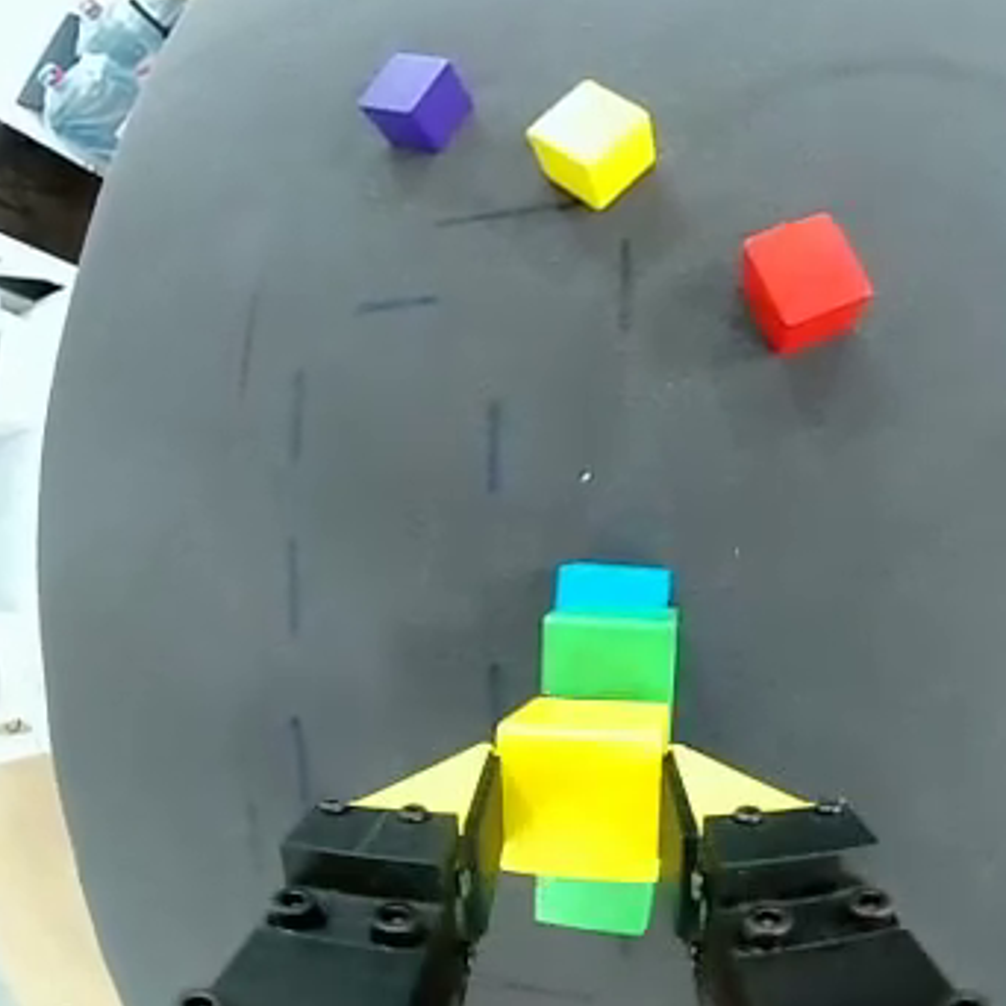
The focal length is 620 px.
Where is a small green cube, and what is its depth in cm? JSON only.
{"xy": [598, 654], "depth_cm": 13.8}
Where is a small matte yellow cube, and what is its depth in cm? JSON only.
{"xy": [592, 139], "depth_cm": 17.6}
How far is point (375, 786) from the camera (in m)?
0.21
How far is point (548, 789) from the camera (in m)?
0.10
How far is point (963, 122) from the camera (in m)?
0.18
